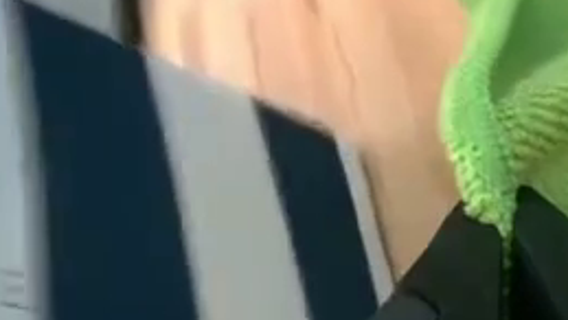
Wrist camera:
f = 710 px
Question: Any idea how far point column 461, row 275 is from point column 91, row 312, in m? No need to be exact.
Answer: Estimated: 0.21m.

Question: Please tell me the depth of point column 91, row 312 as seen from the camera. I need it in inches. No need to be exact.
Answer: Point column 91, row 312 sits about 10in away.

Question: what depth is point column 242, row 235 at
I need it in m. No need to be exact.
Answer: About 0.34m.

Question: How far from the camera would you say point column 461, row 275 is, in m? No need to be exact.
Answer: Approximately 0.07m.

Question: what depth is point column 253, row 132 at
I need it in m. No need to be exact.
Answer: Its depth is about 0.39m.

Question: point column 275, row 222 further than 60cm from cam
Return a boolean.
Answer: false

